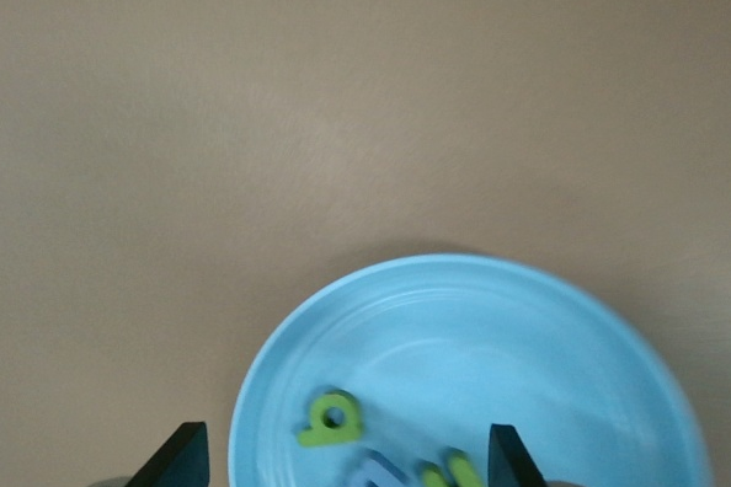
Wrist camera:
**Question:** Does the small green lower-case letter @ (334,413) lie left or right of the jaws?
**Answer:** left

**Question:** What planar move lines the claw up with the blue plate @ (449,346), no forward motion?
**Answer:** right: 4.3cm, up: 2.3cm

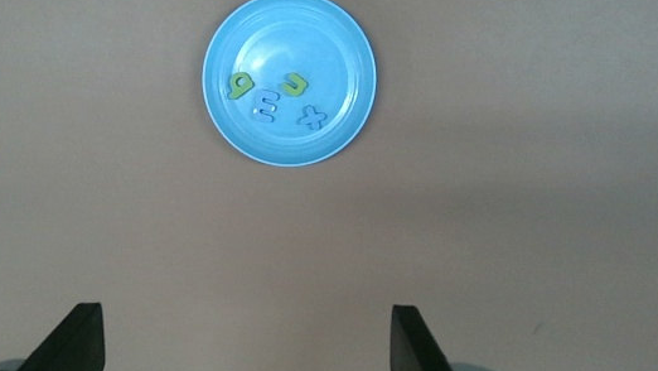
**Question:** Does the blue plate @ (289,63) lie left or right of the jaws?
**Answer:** right

